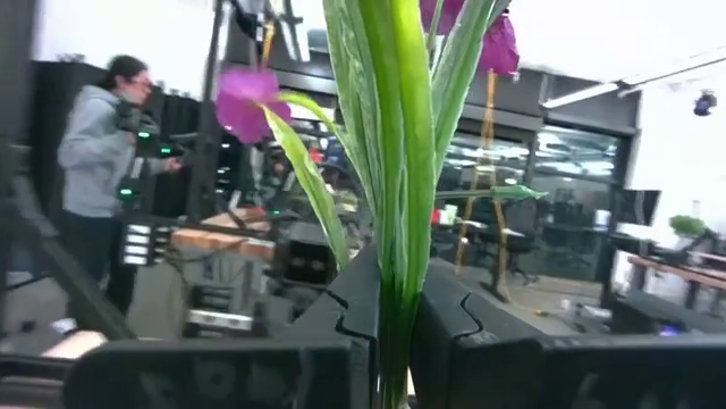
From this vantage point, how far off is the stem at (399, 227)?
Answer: around 0.1 metres
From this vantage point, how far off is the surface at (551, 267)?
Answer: around 4.3 metres
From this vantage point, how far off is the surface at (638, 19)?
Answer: around 3.0 metres
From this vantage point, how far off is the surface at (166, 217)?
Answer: around 1.6 metres
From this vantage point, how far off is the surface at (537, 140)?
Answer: around 4.3 metres
